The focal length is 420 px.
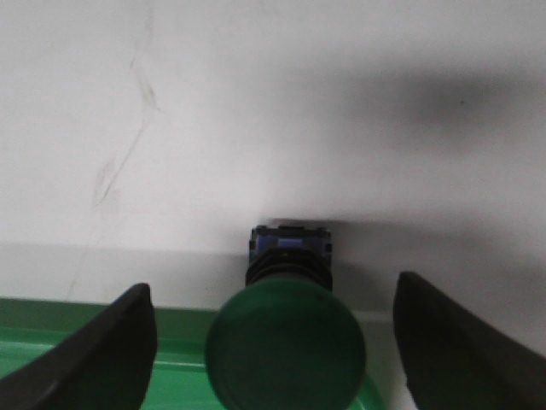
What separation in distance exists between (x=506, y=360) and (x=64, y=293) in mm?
167

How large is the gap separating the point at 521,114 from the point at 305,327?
0.126 metres

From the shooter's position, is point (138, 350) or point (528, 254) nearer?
point (138, 350)

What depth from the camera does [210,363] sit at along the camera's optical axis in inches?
4.00

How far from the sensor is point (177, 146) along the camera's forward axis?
172 millimetres

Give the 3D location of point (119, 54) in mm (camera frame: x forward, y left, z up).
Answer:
(170, 61, 56)

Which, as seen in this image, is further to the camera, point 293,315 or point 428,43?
point 428,43

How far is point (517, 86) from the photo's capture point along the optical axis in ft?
0.532

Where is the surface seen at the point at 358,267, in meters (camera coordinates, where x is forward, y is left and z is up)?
(0.174, -0.037, -0.030)

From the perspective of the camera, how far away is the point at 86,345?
8.2cm

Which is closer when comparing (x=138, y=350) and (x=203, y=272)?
(x=138, y=350)

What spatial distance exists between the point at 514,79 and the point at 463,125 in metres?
0.025

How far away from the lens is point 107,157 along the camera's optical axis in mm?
175

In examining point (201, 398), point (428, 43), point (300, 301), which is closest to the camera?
point (300, 301)

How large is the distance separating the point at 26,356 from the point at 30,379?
0.104 m

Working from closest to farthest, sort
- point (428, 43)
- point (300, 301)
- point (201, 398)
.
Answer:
point (300, 301)
point (428, 43)
point (201, 398)

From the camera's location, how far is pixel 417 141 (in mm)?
167

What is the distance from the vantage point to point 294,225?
0.173 m

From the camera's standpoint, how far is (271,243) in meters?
0.150

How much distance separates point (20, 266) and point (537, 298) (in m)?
0.214

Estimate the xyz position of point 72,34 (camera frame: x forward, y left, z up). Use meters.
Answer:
(0.170, 0.079, 0.064)

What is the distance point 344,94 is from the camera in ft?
0.545

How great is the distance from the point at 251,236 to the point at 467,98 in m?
0.100
